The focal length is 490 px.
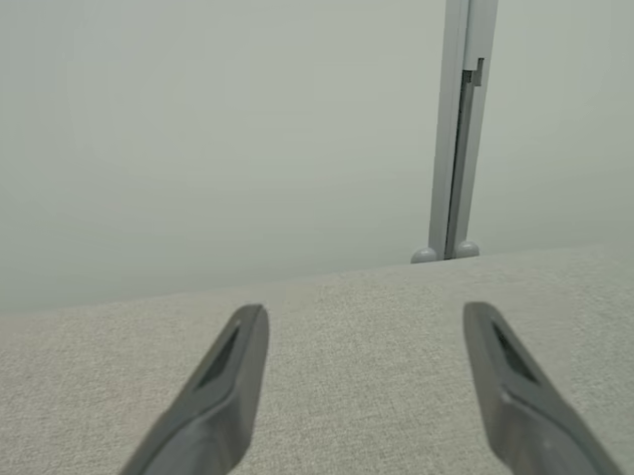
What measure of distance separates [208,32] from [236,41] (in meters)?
0.031

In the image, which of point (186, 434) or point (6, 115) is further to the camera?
point (6, 115)

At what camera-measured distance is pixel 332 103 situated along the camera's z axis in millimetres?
632

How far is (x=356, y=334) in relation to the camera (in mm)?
314

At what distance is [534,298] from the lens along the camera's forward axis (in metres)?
0.348

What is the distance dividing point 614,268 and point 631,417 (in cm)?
19.9

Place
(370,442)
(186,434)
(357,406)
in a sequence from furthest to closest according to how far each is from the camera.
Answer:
(357,406), (370,442), (186,434)

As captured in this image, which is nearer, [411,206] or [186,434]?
[186,434]

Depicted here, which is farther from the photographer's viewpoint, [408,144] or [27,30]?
[408,144]

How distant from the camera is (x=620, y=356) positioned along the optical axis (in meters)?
0.273

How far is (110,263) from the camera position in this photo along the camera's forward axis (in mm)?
669

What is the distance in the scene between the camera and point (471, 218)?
0.738 metres

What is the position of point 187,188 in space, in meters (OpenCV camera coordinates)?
(-0.160, -0.059, 0.646)

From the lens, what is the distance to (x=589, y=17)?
63.8 cm

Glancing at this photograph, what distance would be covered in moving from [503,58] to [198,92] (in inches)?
15.45

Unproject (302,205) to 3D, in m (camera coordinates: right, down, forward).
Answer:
(-0.017, -0.041, 0.677)

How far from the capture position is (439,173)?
69.6 cm

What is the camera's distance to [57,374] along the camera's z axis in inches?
11.83

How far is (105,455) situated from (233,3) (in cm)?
49.5

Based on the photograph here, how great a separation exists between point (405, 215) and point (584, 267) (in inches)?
13.20

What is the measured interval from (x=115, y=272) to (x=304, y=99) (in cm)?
33.1

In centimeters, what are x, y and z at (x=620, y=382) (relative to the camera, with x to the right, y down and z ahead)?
(17.2, 8.2, 25.2)

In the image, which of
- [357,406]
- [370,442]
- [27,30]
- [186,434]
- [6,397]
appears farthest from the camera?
[27,30]
